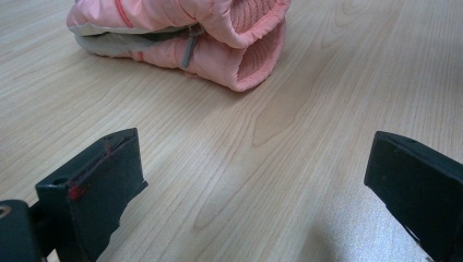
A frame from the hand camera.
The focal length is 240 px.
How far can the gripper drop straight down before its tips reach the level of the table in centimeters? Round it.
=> 3
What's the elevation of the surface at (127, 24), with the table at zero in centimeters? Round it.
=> 4
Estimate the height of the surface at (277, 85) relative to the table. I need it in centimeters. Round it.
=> 0
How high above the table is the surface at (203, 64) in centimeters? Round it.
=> 2
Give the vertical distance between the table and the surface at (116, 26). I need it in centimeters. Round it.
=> 4
